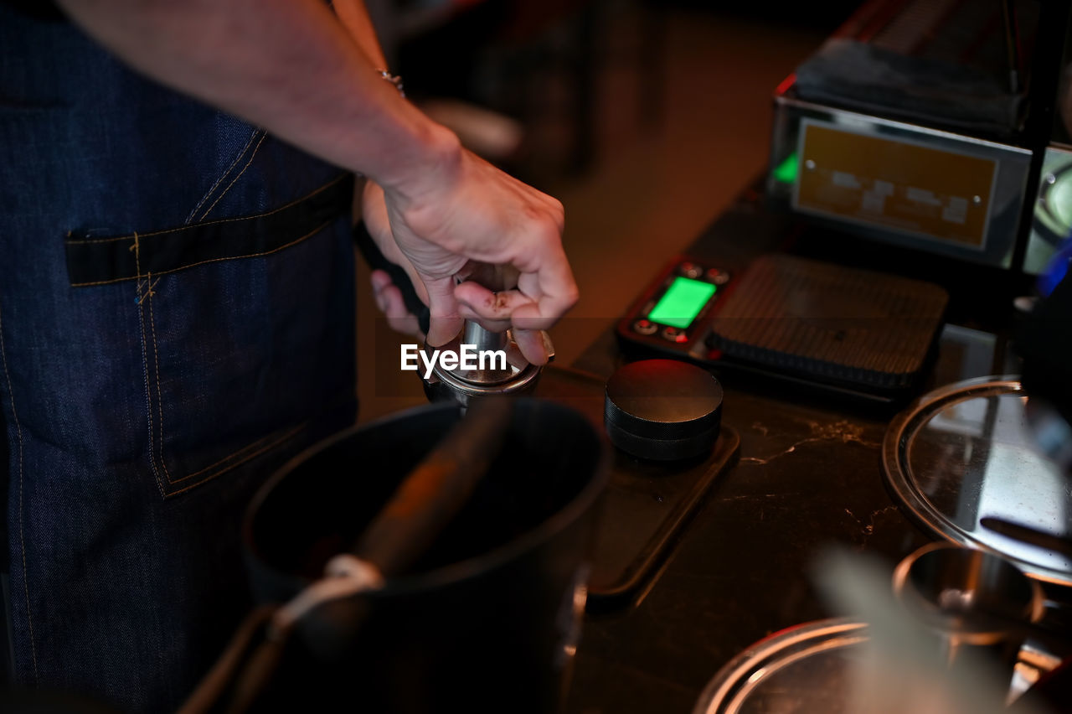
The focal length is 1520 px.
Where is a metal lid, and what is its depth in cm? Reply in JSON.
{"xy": [789, 672], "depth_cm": 64.0}
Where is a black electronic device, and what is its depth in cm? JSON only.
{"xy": [793, 322], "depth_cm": 83.6}
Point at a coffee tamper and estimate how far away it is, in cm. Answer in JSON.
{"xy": [483, 369], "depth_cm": 74.0}
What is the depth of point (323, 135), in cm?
62.4
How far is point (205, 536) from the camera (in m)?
0.845
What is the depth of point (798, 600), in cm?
67.6
